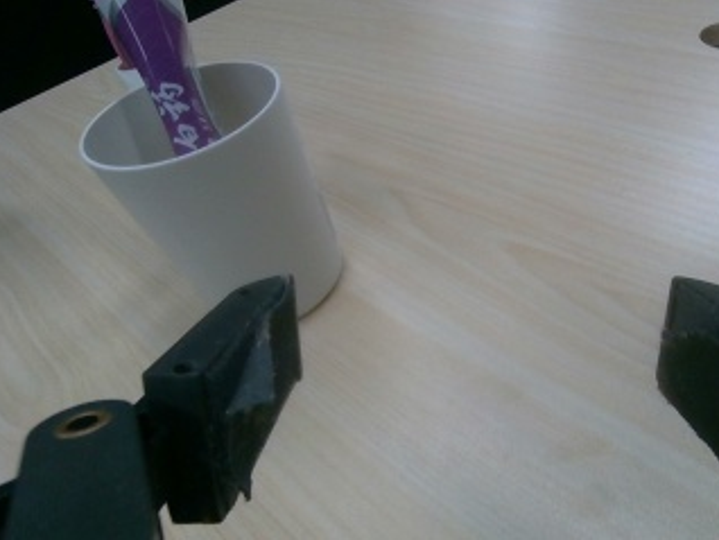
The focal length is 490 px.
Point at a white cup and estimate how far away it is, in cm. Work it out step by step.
Location: (224, 204)
Opposite edges: (144, 229), (308, 170)
Apparent size = sqrt((308 - 144)^2 + (229 - 170)^2) = 174 px
Actual size ≈ 6.5 cm
Depth = focal length * actual size / apparent size = 490 * 6.5 / 174 = 18.3 cm
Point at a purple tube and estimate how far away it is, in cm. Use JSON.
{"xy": [145, 23], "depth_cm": 17.0}
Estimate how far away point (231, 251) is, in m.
0.19
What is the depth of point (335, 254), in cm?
23.5
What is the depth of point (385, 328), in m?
0.22
